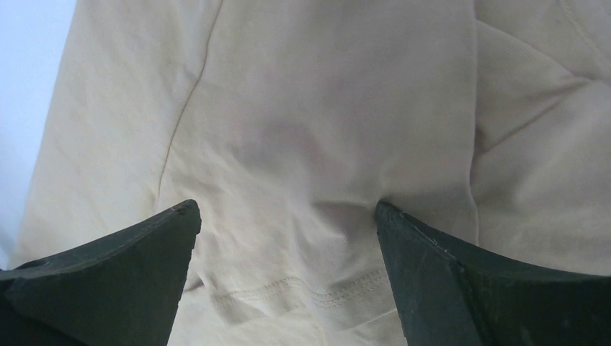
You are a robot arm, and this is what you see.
Q: Distance between end-effector fingertips and the tan fabric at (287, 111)? No need to be exact. Answer in a sentence.
A: The gap between the jaw tips and the tan fabric is about 2 inches.
